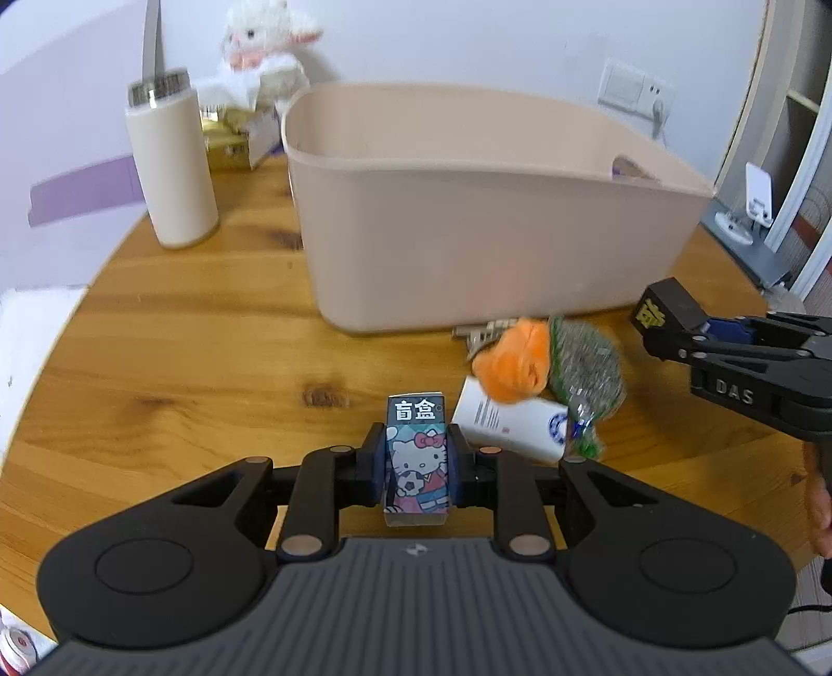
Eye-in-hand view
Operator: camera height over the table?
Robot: It's 17.8 centimetres up.
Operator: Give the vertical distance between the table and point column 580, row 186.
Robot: It's 11.2 centimetres up.
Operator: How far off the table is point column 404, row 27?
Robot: Its height is 16.3 centimetres.
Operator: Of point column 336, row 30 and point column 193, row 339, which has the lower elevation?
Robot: It's point column 193, row 339.
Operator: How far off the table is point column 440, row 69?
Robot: Its height is 9.1 centimetres.
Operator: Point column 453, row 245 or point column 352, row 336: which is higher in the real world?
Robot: Point column 453, row 245 is higher.
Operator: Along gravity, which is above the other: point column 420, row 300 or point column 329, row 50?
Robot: It's point column 329, row 50.
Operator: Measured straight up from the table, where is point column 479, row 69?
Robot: It's 9.9 centimetres up.
